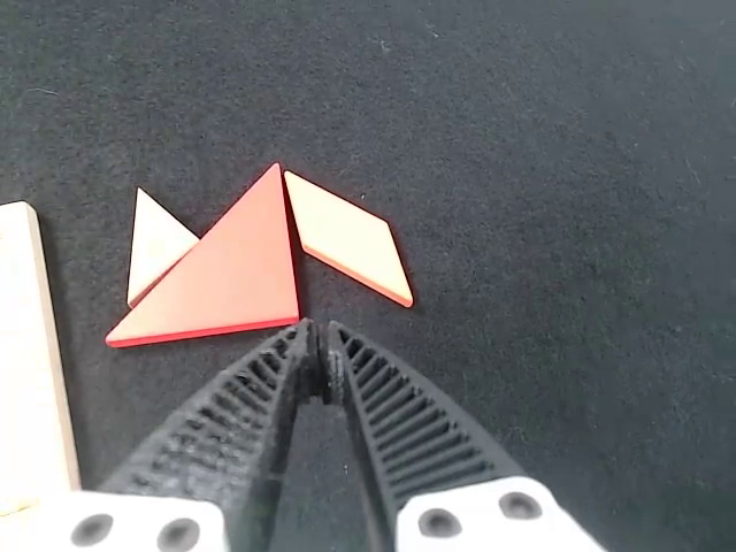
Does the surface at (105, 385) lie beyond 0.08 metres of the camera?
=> Yes.
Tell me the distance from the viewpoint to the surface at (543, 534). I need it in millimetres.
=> About 73 millimetres.
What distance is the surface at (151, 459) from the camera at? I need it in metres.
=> About 0.086 metres.
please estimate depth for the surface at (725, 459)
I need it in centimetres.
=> About 18.8 centimetres.
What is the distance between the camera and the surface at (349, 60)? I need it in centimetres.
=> About 25.0 centimetres.
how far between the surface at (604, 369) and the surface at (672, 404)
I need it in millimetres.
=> About 27 millimetres.
